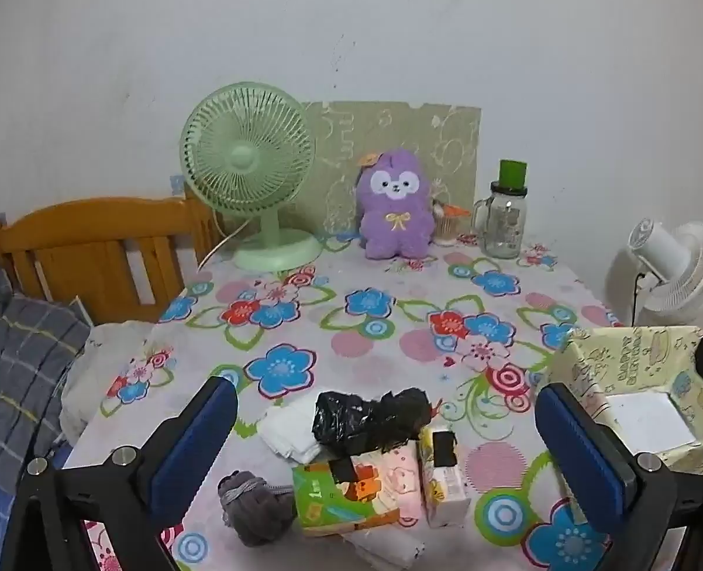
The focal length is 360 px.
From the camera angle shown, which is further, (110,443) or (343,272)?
(343,272)

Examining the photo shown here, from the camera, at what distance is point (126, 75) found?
1.991 ft

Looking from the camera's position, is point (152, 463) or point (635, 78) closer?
point (152, 463)

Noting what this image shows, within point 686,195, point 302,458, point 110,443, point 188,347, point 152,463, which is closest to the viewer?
point 152,463

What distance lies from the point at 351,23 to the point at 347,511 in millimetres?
760

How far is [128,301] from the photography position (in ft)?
2.77

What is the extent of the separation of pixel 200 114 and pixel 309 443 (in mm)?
468

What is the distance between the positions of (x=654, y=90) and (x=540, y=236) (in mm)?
527

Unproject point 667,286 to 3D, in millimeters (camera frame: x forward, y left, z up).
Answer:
(616, -749, -7)

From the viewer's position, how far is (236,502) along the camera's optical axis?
22.0 centimetres

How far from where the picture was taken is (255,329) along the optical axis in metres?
0.47

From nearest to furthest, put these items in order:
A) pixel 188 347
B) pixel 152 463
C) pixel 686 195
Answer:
1. pixel 152 463
2. pixel 188 347
3. pixel 686 195

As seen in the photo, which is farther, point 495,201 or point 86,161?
point 86,161

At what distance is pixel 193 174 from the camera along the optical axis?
1.697ft

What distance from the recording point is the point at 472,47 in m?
0.58

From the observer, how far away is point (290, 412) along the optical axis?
0.980 ft

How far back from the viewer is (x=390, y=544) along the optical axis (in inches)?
8.01

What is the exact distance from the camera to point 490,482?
25.7 centimetres

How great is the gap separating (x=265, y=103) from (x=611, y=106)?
76.0 cm

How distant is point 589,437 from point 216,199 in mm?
574

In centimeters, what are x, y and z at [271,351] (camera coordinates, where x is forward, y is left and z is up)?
(43.2, 9.9, -8.1)

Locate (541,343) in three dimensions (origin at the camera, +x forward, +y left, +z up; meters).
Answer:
(0.417, -0.245, -0.077)

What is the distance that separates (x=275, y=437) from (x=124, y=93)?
0.81 meters
